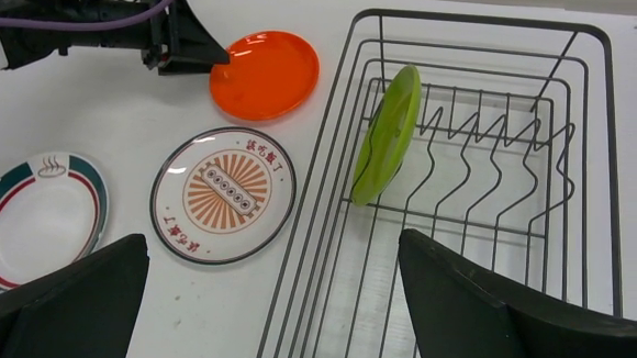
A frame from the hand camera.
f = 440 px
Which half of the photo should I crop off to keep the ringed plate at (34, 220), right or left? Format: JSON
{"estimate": "right"}
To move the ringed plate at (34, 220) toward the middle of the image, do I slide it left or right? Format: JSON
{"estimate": "right"}
